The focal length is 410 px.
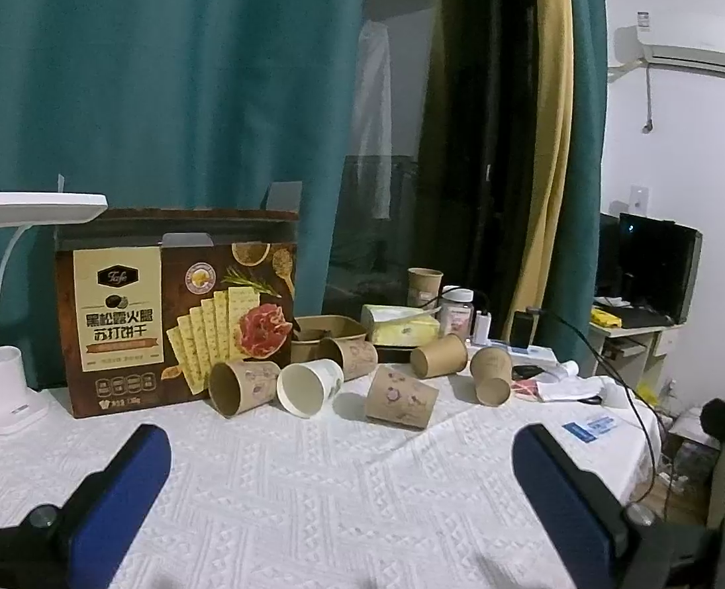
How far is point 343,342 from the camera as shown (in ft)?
2.087

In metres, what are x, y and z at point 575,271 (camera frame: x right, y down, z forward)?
(0.680, -0.079, 1.171)

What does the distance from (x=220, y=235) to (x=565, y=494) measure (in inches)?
19.46

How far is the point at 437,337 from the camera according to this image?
0.738m

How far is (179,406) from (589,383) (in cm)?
68.8

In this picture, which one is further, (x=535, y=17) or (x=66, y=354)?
(x=535, y=17)

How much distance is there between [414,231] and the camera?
4.932ft

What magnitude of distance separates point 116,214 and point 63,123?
0.586ft

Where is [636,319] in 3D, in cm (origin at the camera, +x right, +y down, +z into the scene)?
(112.3, 9.2, 138.7)

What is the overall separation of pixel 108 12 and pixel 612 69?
2538 millimetres

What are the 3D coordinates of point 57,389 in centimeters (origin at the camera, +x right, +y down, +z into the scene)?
(-44.9, 13.7, 46.4)

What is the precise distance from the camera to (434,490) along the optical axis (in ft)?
1.315

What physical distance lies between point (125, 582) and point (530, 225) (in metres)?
1.262

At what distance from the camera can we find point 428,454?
467 millimetres

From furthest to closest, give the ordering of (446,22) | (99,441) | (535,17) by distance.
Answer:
(446,22) > (535,17) > (99,441)

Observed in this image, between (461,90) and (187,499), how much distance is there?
1469mm

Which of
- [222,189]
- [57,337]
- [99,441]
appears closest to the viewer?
[99,441]

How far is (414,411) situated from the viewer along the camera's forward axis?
1.661 ft

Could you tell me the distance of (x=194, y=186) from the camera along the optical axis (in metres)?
0.595

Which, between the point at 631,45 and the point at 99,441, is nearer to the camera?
the point at 99,441

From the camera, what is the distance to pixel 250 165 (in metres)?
0.622

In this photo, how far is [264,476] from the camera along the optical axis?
39.4 cm

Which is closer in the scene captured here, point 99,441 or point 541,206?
point 99,441
